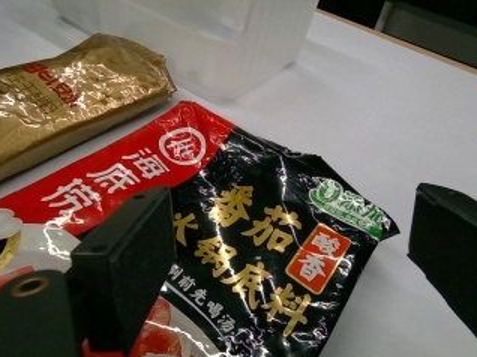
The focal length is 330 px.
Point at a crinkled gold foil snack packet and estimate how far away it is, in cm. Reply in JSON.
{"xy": [26, 108], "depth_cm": 18.3}
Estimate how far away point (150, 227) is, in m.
0.077
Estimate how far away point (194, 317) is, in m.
0.125
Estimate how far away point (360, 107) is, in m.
0.293
